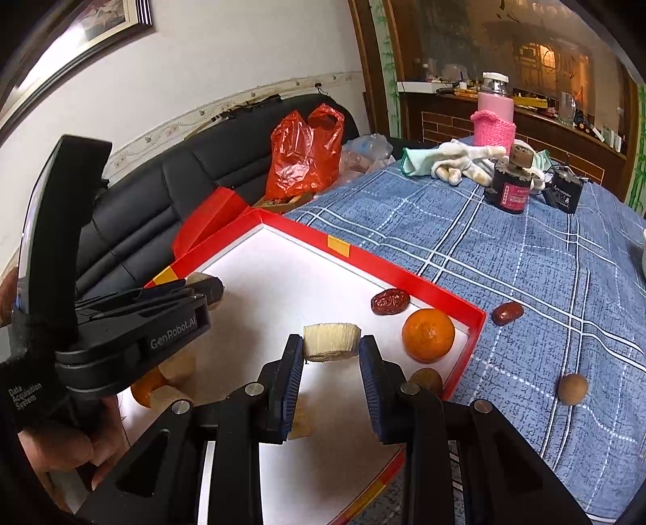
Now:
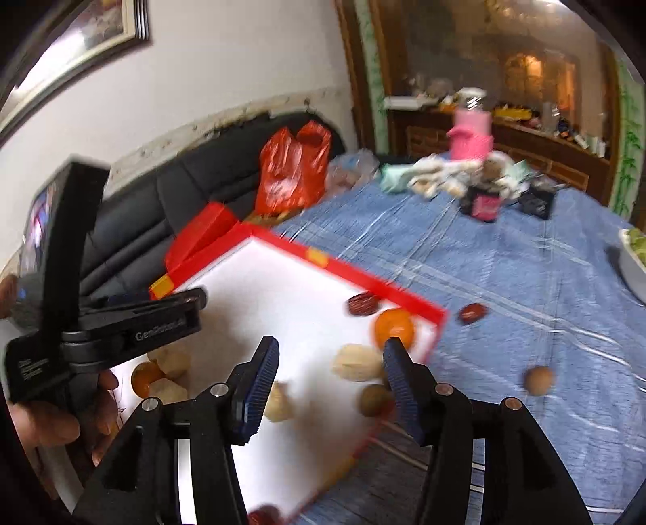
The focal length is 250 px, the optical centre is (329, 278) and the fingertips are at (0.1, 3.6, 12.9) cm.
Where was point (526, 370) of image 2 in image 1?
[558, 377]
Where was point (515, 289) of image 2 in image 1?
[546, 287]
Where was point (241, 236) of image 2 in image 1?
[251, 222]
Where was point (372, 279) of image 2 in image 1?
[398, 273]
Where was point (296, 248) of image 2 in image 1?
[312, 237]
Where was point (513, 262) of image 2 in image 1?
[543, 258]
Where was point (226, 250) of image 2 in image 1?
[236, 237]
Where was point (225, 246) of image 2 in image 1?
[235, 232]
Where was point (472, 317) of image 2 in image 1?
[506, 317]
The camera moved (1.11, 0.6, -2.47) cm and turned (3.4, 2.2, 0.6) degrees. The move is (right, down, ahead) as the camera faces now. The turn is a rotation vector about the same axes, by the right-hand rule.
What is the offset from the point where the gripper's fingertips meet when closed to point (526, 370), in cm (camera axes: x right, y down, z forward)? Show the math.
In image 1: (558, 377)
Lens distortion: too large to triangulate
Estimated depth ≈ 14.1 cm
Right of the camera ≈ 15.5 cm
Down from the camera ≈ 7.3 cm
Offset = (right, down, depth) - fingertips = (15.5, 7.3, 14.1) - (0.1, 3.6, 12.9) = (15.4, 3.7, 1.2) cm
Between the fingers? no
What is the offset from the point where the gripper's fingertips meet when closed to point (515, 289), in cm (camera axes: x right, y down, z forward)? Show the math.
In image 1: (546, 287)
Lens distortion: too large to triangulate
Estimated depth ≈ 20.0 cm
Right of the camera ≈ 18.7 cm
Down from the camera ≈ 1.1 cm
Offset = (right, down, depth) - fingertips = (18.7, 1.1, 20.0) - (0.1, 3.6, 12.9) = (18.6, -2.5, 7.1) cm
Between the fingers? no
